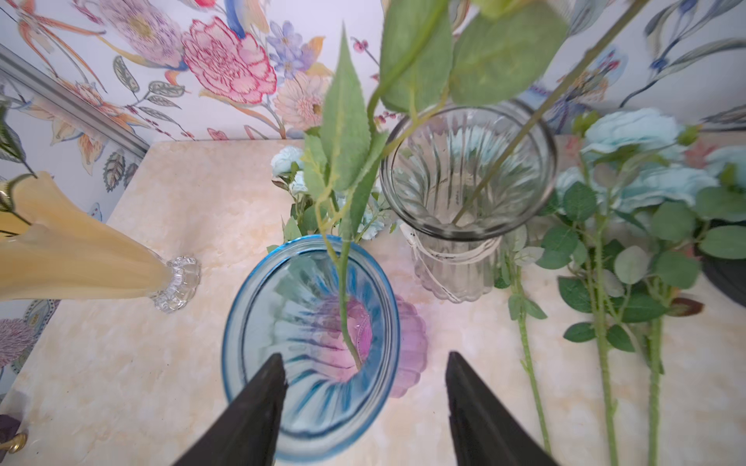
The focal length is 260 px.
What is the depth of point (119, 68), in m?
0.439
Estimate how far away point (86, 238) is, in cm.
30.7
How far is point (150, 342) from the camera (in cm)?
43.1
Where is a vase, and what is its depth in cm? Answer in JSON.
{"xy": [283, 317], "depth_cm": 15.9}
